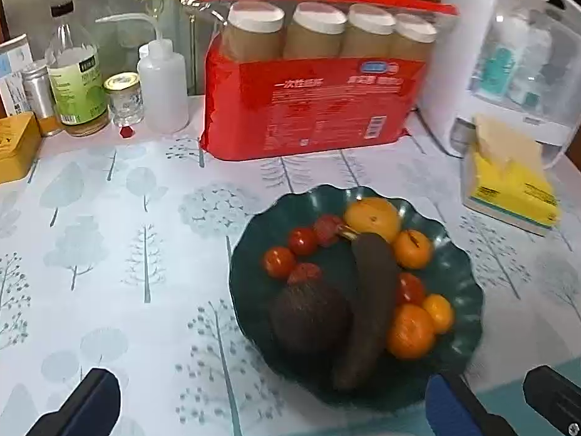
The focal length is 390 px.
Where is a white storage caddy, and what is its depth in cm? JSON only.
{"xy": [521, 62], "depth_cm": 43.1}
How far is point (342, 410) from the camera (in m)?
0.287
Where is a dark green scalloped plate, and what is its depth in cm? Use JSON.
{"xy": [462, 281], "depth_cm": 34.6}
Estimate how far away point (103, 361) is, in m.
0.296
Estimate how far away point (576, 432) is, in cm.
9.3
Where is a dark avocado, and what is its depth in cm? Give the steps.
Pixel: (308, 320)
Edge pixels: (271, 325), (350, 309)
Span in the image = √((350 − 271)² + (325 − 309)²) = 81 px
True span ≈ 6.1 cm
Depth = focal length × true span ÷ span in the image = 390 × 6.1 ÷ 81 = 29.4 cm
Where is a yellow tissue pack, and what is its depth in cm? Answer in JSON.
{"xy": [512, 181], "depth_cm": 40.0}
